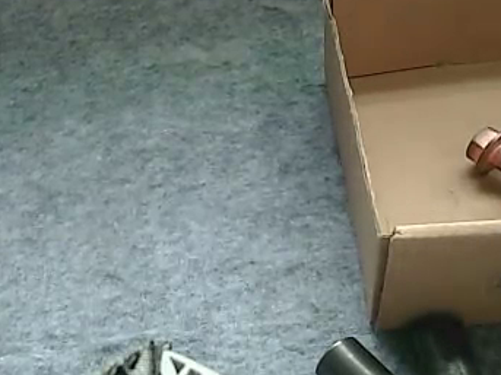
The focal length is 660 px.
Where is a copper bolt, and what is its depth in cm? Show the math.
Position in the image: (490, 149)
Edge pixels: (495, 130), (495, 167)
Span in the image = 167 - 130 = 37 px
True span ~ 1.4 cm
Depth = focal length * true span / span in the image = 660 * 1.4 / 37 = 25.0 cm
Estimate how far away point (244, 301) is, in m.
0.250
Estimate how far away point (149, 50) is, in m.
0.365
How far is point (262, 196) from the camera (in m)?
0.283
